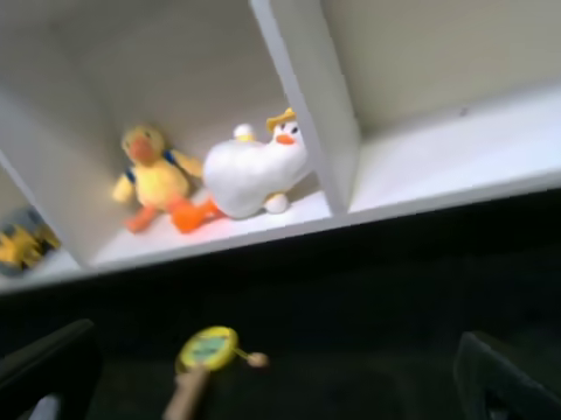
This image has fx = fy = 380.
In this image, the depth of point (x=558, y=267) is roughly 301 millimetres.
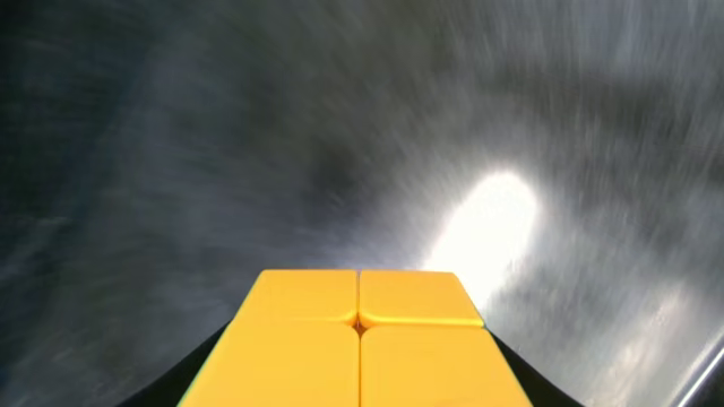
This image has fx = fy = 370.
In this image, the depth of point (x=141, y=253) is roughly 224 millimetres.
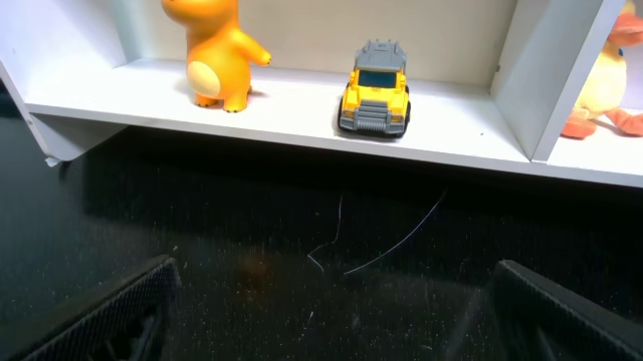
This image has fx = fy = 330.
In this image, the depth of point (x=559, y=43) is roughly 248 millimetres.
